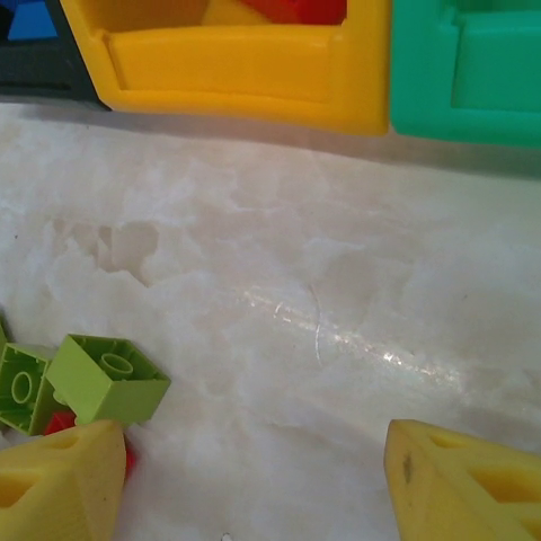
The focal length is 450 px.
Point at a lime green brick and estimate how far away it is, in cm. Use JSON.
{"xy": [103, 378], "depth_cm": 15.3}
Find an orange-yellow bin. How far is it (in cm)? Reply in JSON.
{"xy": [196, 56], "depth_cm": 14.5}
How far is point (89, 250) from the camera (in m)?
0.216
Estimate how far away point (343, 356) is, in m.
0.146
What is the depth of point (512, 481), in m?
0.071
